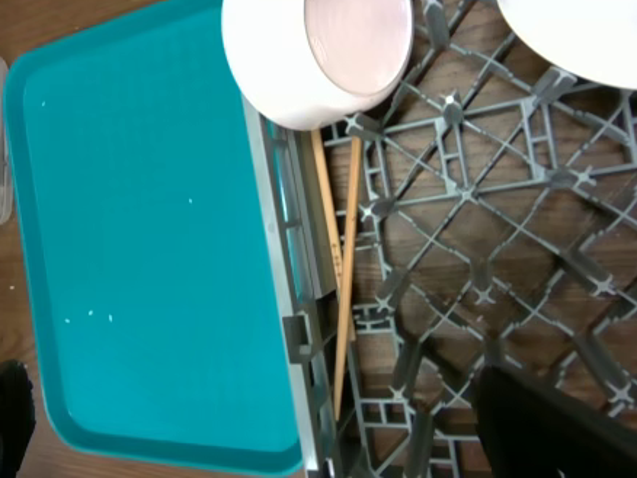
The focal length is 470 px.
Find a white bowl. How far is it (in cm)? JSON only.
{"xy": [319, 13], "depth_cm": 23.7}
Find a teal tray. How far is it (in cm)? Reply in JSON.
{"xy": [166, 388], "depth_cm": 44.5}
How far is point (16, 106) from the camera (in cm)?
49.5
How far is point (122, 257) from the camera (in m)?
0.456
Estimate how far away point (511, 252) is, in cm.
31.3
